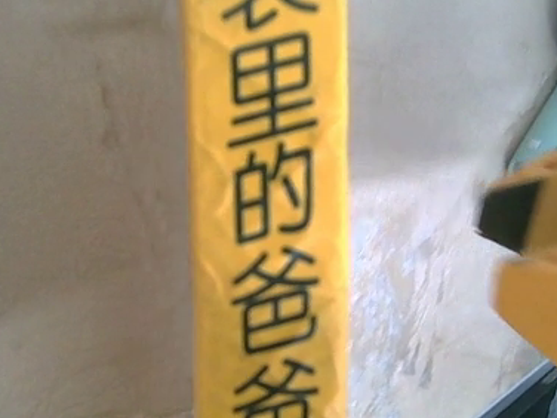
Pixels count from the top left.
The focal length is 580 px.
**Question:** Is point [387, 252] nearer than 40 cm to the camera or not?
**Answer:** yes

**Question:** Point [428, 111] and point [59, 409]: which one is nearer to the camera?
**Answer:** point [59, 409]

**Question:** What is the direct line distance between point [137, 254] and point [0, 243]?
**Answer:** approx. 4.0 cm

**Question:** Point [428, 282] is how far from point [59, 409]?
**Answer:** approx. 18.2 cm

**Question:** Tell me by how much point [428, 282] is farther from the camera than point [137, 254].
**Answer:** approx. 10.4 cm

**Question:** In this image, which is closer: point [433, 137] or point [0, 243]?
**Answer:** point [0, 243]

